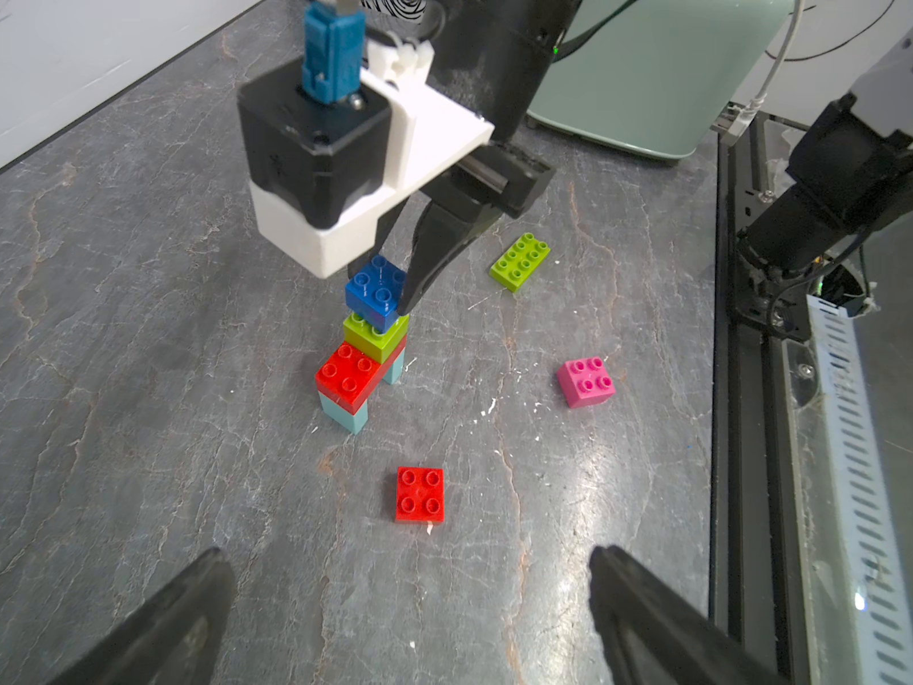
- Is the hand placed to the left of the long lime brick at (529, 250)? Answer in JSON.
- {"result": true}
- Does shifting the gripper leftward increase its distance from the blue brick at (374, 291)? Answer in JSON.
- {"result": false}
- In the camera view, which horizontal direction from the pink brick at (586, 383) is the gripper in? Answer in JSON.
- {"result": "left"}
